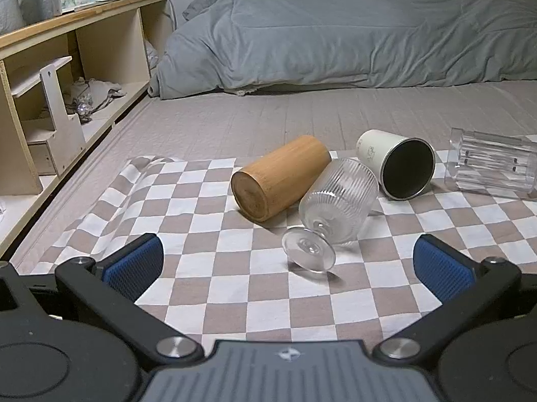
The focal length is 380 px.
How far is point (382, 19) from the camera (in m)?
1.149
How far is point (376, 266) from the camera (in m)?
0.375
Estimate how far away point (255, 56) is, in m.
1.090
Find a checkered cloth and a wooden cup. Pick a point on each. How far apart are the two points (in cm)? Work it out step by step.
Checkered cloth: pixel (228, 280), depth ~ 37.2 cm
Wooden cup: pixel (270, 185), depth ~ 43.5 cm
Gap in the image plane ~ 10.3 cm
Depth gap = 43.5 - 37.2 = 6.3 cm
Straight-line distance = sqrt(gap in the image plane**2 + depth gap**2) = sqrt(10.3**2 + 6.3**2) = 12.1 cm
